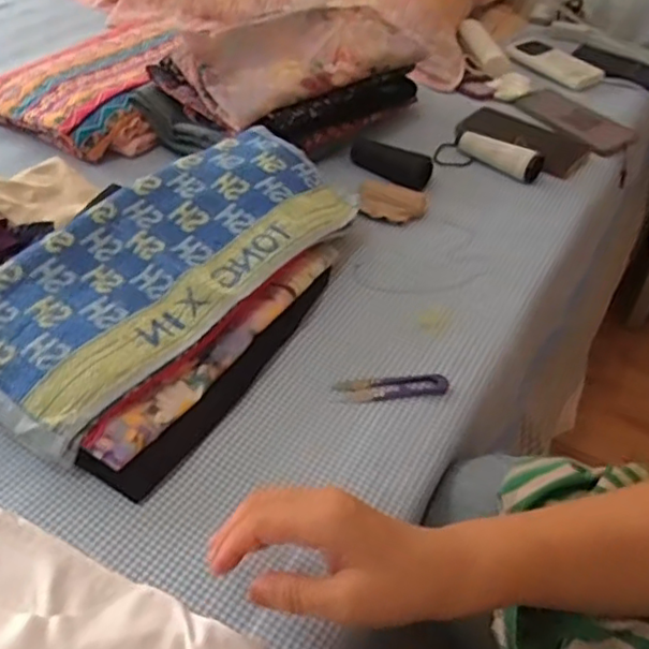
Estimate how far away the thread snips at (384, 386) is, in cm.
58.0
